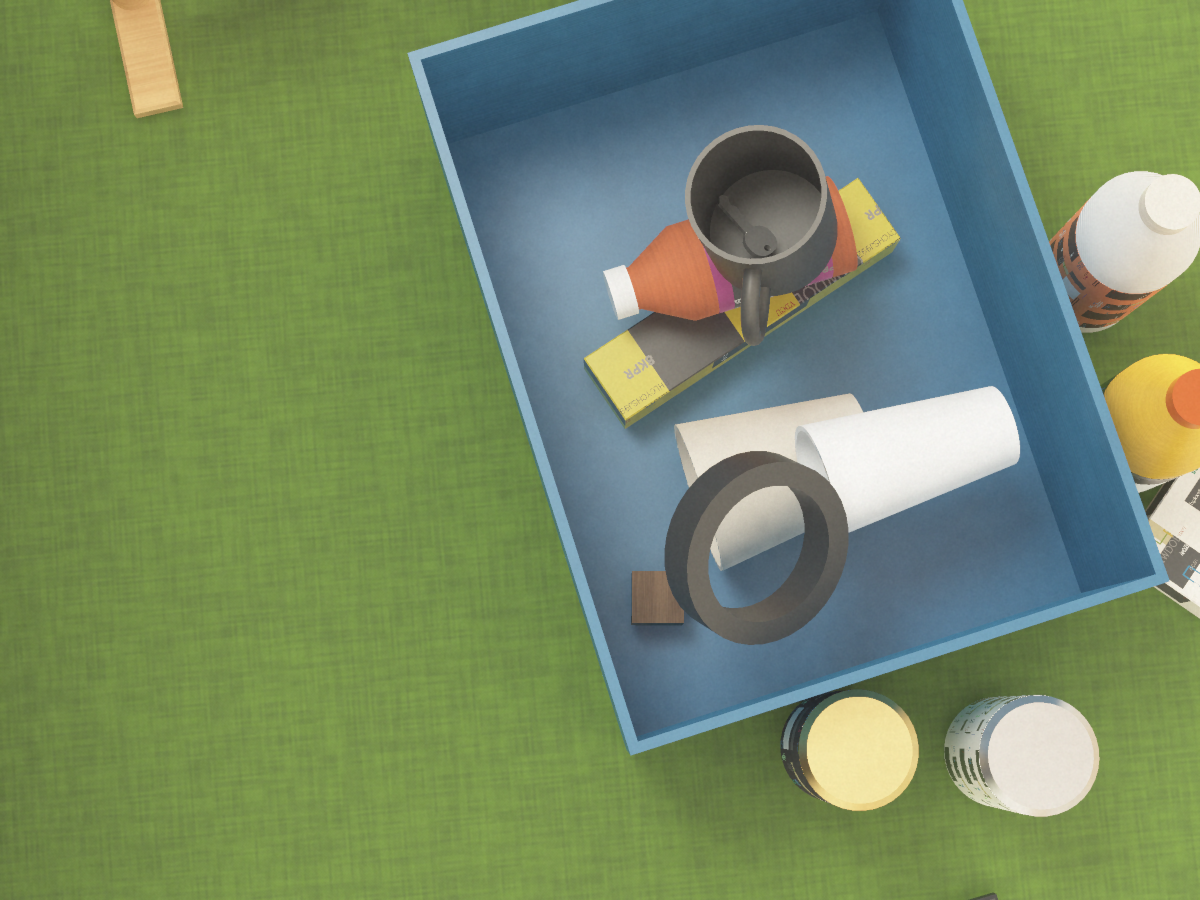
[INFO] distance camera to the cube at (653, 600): 119.8 cm
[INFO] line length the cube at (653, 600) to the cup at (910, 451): 19.1 cm
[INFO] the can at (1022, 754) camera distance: 109.9 cm
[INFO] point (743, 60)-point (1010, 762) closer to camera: Point (1010, 762)
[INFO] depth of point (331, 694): 122.5 cm
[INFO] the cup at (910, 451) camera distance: 110.1 cm
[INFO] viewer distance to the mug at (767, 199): 115.2 cm
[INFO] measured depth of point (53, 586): 123.3 cm
